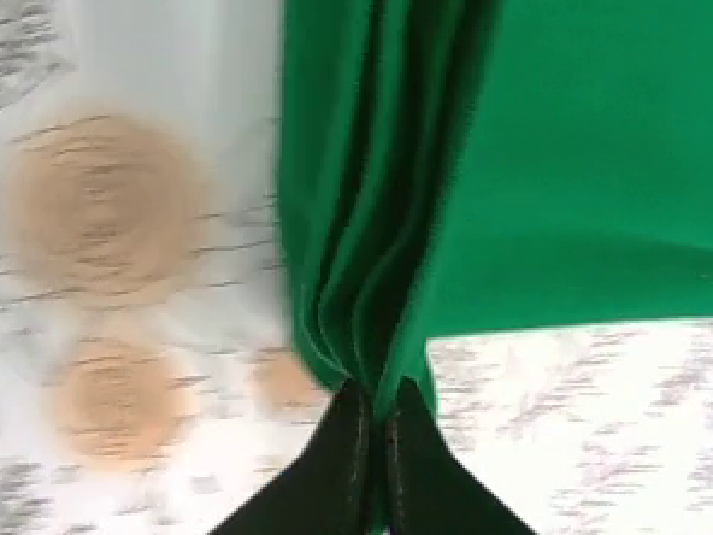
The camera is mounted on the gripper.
**At what distance from the camera does the surface at (699,355) appear? I need it in m.**
0.222 m.

**Tell me the distance between the surface at (174,208) and the surface at (102,456). I need it in m.**
0.058 m.

**How far away does the surface at (627,68) sit from the point where this was shot? I need it in m.**
0.194 m.

